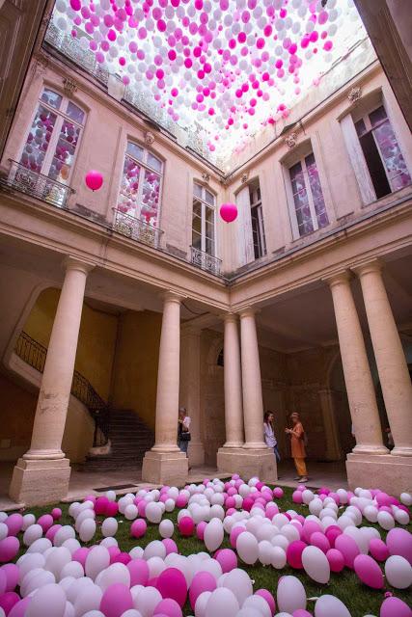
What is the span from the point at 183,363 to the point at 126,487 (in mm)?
4733

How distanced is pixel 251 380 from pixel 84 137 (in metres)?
7.98

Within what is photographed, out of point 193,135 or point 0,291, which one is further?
point 193,135

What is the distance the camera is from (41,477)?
489 centimetres

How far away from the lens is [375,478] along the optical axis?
541 cm

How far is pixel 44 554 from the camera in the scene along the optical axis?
245 centimetres

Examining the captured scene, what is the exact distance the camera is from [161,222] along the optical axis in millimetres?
8648

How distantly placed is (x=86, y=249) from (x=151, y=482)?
5295mm

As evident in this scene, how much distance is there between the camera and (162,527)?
3.25 metres

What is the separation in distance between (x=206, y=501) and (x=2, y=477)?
5.81 metres

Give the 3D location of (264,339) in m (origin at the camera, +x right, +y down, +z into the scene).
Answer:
(2.49, 1.33, 12.48)

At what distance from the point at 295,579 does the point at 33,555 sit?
199 cm

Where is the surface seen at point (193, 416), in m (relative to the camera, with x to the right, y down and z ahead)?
(-0.41, 3.59, 9.74)

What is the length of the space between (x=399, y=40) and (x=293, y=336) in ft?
32.1

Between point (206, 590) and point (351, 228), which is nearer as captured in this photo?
point (206, 590)

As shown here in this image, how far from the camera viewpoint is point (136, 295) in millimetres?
8664

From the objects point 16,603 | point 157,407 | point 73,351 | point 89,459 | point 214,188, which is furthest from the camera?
point 214,188

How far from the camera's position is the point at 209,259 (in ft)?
31.8

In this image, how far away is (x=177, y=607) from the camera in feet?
5.55

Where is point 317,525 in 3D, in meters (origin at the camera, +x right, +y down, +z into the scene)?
(1.12, 2.18, 2.96)

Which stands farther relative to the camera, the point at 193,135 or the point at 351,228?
the point at 193,135

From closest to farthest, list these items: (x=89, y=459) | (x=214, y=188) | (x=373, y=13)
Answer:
(x=373, y=13) < (x=89, y=459) < (x=214, y=188)

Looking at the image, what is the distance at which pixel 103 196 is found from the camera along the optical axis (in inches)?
298
